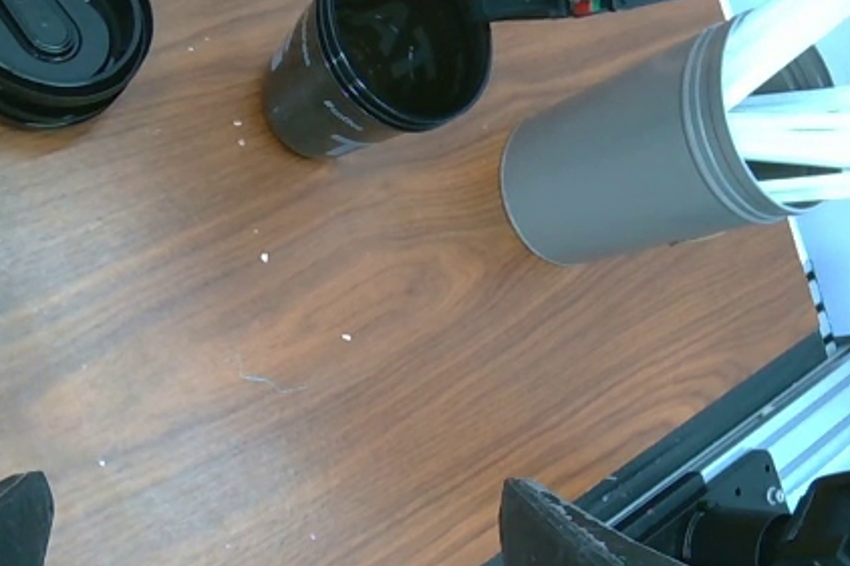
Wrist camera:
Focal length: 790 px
Prompt: What about the lid near 41,9, within 44 centimeters of the jaw tips? Reply YES or NO.
Response: YES

Prompt: For the next grasp on the cup near 385,59, shift left or shift right? Reply in plain English.
Response: The cup near 385,59? right.

Prompt: What's the depth to the cup near 385,59? Reply in plain English.
Response: That's 39.8 centimeters.

